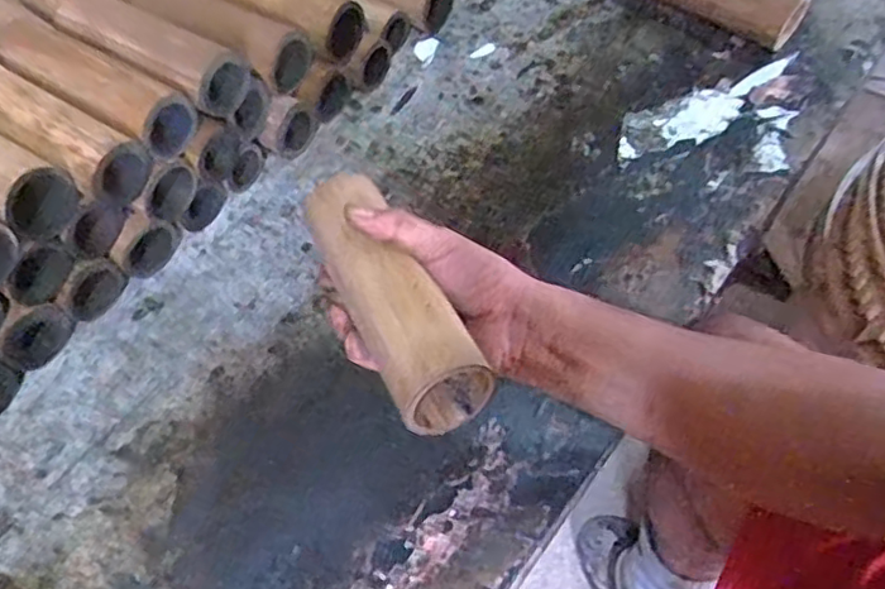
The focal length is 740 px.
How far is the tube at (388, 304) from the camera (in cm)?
44.3
